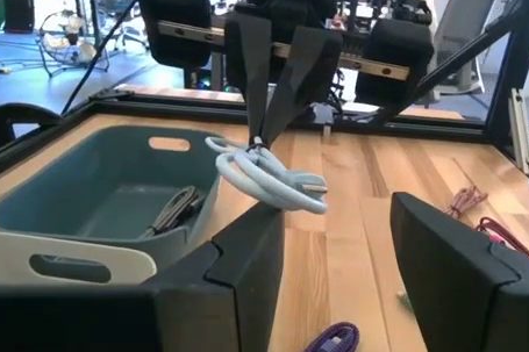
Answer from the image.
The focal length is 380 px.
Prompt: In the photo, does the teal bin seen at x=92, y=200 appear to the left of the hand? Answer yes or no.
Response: yes

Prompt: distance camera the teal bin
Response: 39.8 centimeters

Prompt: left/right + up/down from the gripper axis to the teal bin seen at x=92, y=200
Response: left: 23.8 centimeters, down: 13.4 centimeters

